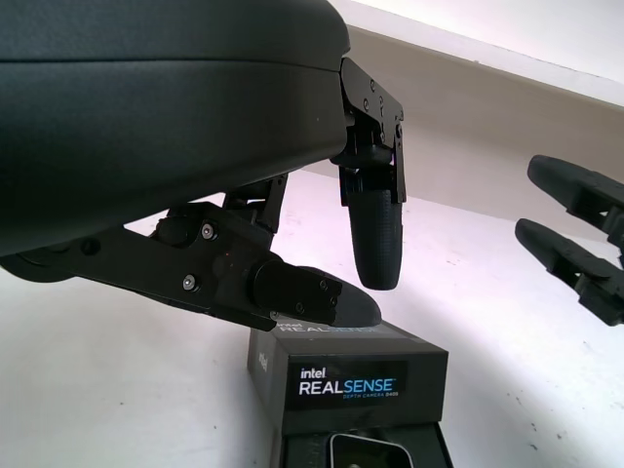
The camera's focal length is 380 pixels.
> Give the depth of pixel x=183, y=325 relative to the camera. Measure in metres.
About 0.270 metres
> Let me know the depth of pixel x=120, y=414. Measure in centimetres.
About 20.7 centimetres
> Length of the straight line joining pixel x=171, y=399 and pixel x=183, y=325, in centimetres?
About 5.8 centimetres
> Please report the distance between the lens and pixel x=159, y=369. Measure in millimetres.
About 237 millimetres
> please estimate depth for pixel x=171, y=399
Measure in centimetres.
About 22.2 centimetres
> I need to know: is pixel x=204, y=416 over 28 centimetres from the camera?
Nope
